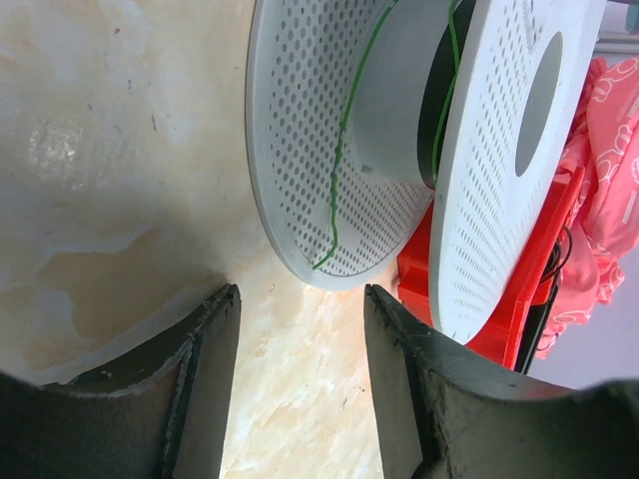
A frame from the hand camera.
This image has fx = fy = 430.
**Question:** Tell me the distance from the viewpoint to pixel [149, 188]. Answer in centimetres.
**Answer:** 11.5 cm.

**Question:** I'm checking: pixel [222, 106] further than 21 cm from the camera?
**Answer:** No.

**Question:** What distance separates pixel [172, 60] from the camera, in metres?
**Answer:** 0.110 m.

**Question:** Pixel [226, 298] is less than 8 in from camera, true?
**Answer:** Yes.

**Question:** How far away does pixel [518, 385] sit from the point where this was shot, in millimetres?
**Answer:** 68 mm.

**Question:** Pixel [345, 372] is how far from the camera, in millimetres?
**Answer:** 264 mm.

